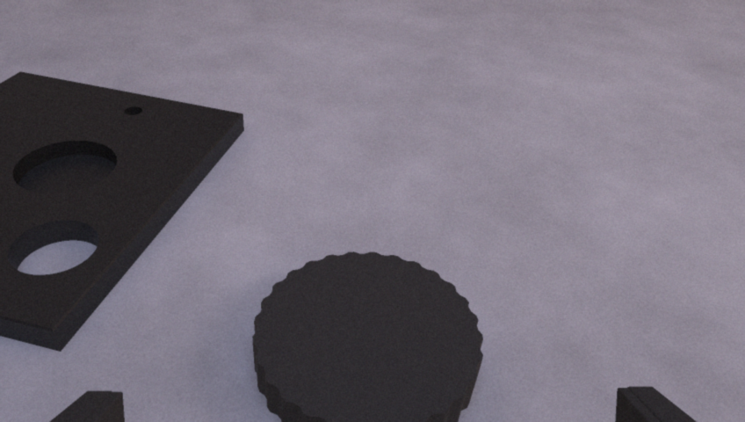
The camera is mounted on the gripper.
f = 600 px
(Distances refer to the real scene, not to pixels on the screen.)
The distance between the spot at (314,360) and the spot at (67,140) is 13.9 centimetres.
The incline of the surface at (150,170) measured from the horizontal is 0°.
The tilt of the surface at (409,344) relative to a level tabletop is 0°.
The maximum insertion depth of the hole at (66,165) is 0.6 centimetres.
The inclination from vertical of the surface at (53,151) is 0°.
